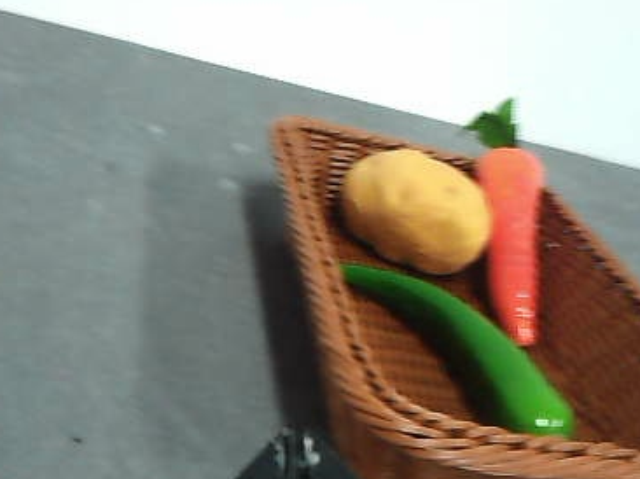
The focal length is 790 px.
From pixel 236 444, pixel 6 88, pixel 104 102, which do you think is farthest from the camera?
pixel 104 102

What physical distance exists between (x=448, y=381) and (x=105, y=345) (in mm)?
162

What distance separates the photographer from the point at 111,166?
0.498 metres

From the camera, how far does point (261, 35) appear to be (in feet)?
2.491

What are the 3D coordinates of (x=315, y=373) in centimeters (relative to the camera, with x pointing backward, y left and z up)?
(-37.2, 0.2, -6.3)

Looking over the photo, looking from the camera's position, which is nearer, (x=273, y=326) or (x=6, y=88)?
(x=273, y=326)

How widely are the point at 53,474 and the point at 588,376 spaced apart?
0.867 ft

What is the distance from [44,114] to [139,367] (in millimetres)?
268

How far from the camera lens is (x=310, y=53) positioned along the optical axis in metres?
0.777

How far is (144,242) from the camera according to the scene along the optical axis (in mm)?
429

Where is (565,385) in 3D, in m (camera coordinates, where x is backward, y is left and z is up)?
(-0.408, -0.126, -0.075)

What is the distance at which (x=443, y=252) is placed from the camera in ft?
1.461

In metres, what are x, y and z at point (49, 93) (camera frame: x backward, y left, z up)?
(-0.572, 0.193, 0.104)

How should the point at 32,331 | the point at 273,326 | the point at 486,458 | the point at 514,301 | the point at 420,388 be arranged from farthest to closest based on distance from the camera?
the point at 514,301, the point at 273,326, the point at 420,388, the point at 32,331, the point at 486,458

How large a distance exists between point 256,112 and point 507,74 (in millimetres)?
294

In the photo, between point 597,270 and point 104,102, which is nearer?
point 597,270

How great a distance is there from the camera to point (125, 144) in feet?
1.751

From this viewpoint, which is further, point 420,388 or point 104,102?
point 104,102

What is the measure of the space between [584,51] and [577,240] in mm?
431

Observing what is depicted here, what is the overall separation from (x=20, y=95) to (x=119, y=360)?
29.0 cm

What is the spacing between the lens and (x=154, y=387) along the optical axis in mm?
327

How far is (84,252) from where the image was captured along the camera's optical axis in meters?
0.401

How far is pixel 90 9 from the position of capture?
715mm
